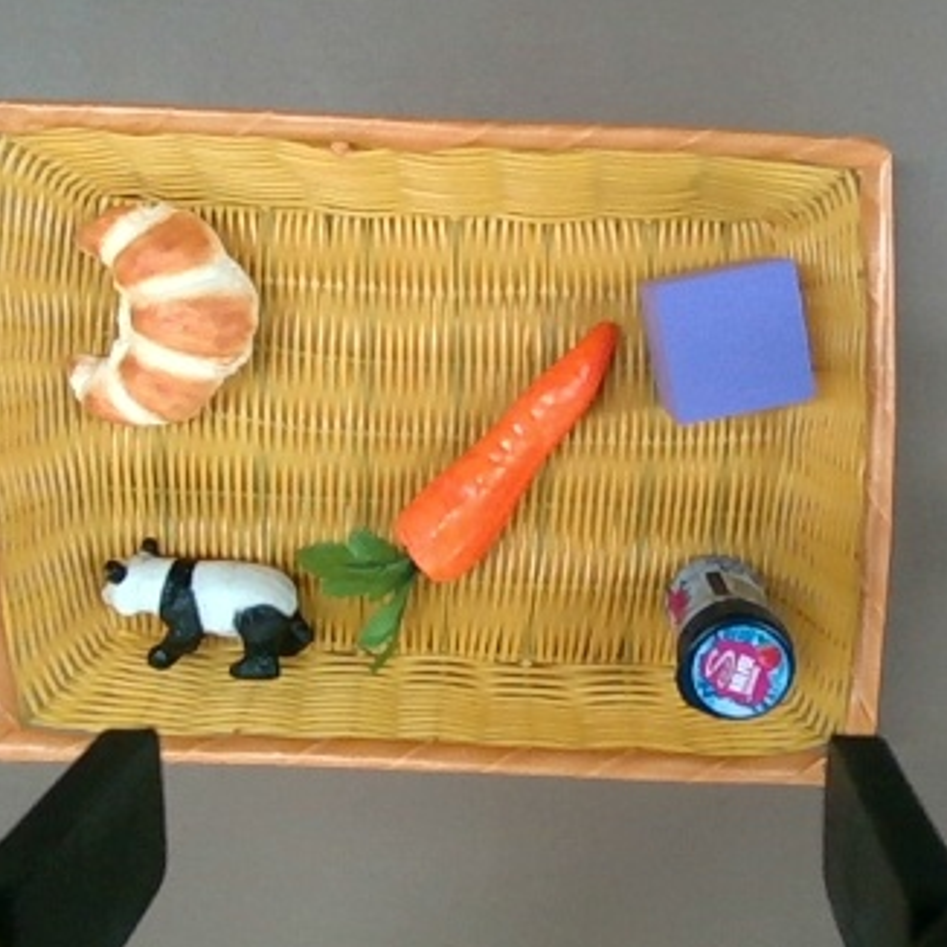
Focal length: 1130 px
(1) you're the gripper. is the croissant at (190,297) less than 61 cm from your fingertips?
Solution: Yes
